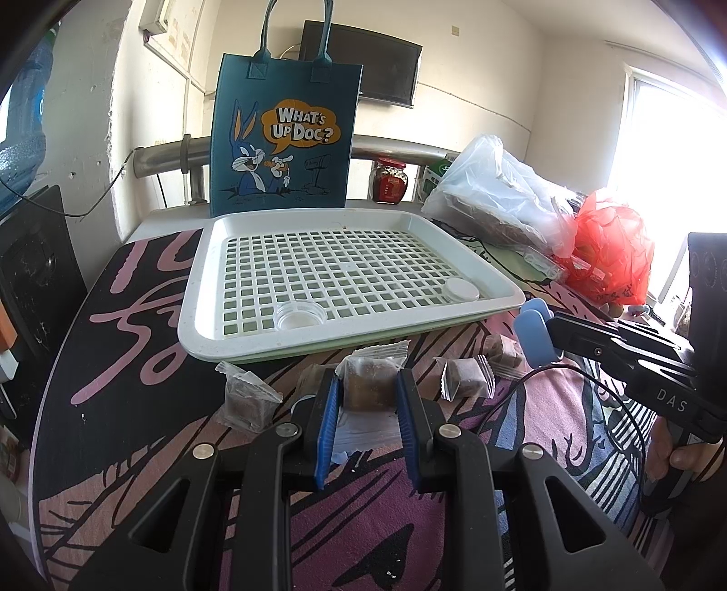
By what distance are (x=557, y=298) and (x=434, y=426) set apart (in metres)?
0.376

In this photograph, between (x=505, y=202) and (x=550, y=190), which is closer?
(x=550, y=190)

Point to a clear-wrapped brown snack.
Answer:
(369, 364)

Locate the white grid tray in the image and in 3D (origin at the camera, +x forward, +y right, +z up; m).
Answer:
[200,296], at (0.185, -0.125, 0.007)

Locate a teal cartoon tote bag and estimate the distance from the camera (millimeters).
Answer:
(282,137), 405 millimeters

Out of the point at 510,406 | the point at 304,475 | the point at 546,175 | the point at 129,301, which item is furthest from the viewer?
the point at 546,175

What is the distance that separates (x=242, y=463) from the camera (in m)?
0.067

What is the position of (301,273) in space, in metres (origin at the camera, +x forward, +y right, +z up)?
(0.274, -0.064, 0.031)

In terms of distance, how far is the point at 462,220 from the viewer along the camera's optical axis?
1.588 feet

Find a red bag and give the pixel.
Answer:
[614, 246]

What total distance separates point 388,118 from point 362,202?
51.42 inches

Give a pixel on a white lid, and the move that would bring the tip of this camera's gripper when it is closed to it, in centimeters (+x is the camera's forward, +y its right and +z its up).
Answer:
(461, 289), offset (14.0, 9.8, 5.1)

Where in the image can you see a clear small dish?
(300,316)

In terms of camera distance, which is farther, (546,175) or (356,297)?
(546,175)

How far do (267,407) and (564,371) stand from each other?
0.863 ft

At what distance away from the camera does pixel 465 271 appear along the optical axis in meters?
0.328

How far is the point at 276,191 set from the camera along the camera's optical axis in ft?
1.478

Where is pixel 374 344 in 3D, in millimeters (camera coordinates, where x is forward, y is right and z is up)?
(222, 7, -31)

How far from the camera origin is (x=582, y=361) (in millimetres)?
235

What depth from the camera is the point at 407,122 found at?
1528 mm

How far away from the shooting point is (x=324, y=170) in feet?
1.519

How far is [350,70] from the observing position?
361 mm

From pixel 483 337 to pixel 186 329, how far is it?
0.818 feet
